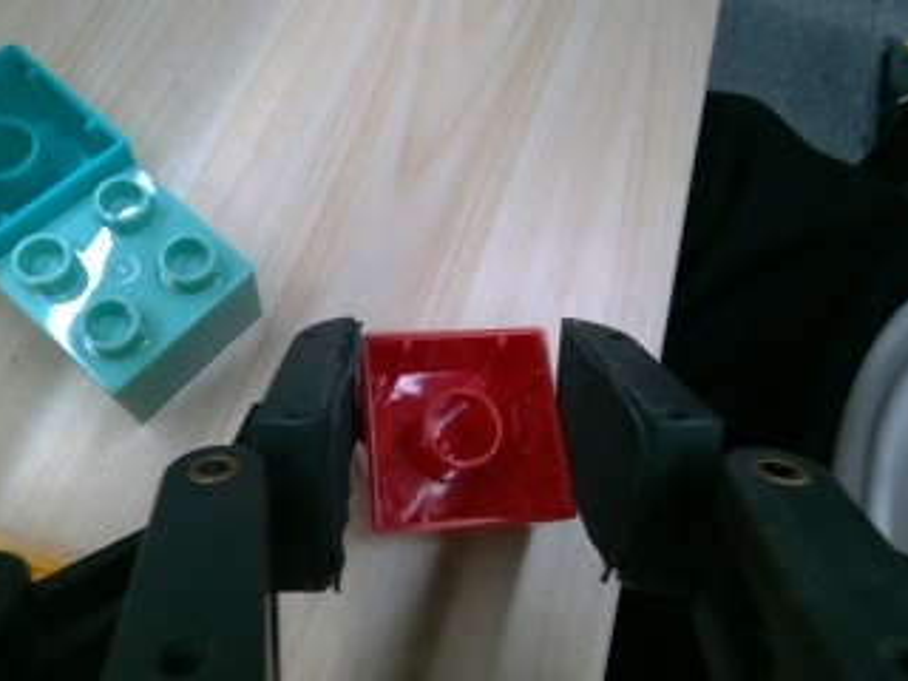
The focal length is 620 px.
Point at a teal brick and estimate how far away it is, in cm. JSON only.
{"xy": [123, 276], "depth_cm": 10.4}
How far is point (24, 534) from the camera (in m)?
0.105
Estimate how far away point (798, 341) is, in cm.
20.3
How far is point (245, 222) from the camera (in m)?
0.132
